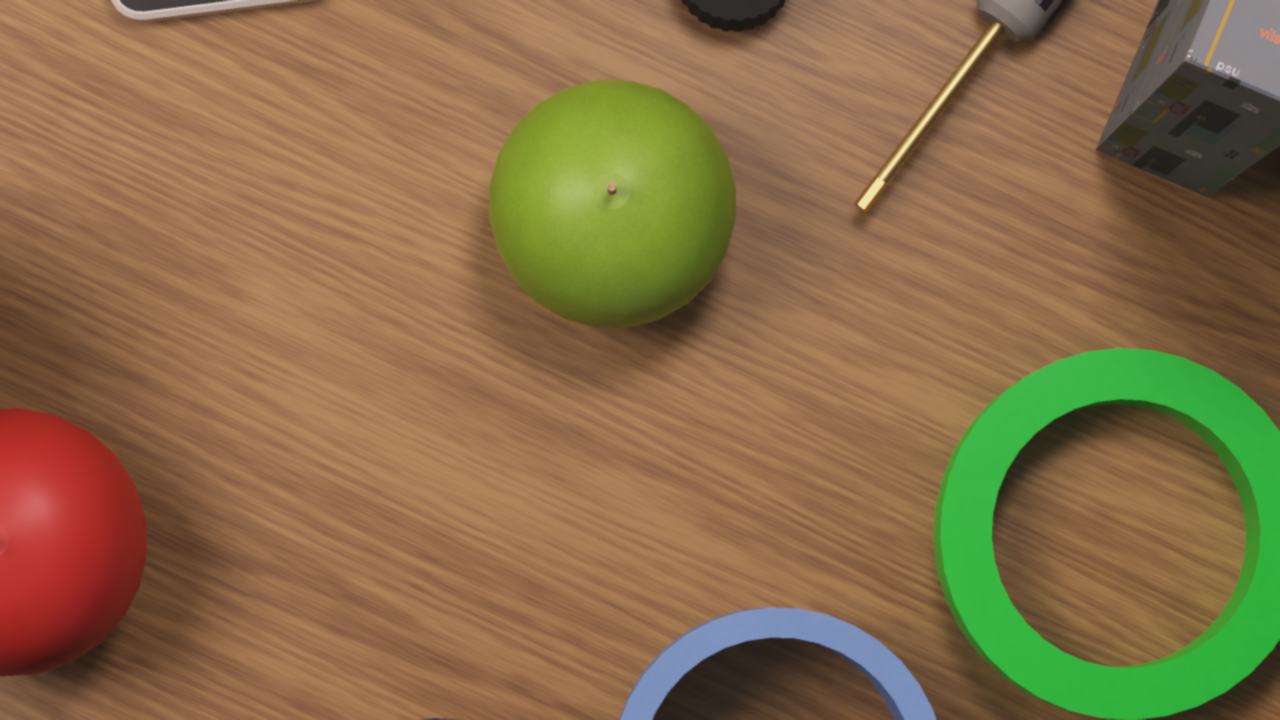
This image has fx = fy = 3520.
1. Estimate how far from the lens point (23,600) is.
about 950 millimeters
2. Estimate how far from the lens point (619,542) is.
about 1017 millimeters
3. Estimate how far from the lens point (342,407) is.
about 1020 millimeters
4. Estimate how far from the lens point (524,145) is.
about 972 millimeters
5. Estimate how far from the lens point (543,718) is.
about 1014 millimeters
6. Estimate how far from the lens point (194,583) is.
about 1016 millimeters
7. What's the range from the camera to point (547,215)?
about 963 millimeters
